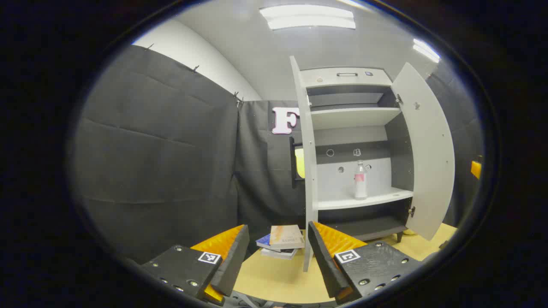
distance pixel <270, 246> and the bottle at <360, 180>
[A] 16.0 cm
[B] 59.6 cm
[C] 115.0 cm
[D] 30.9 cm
B
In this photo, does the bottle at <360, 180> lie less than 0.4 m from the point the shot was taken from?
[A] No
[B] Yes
A
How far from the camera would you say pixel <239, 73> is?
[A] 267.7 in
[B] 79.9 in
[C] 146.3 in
B
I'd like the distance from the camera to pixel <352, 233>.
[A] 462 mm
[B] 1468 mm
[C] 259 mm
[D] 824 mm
A
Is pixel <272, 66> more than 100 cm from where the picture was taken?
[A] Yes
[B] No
A
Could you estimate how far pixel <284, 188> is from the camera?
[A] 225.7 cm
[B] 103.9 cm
B
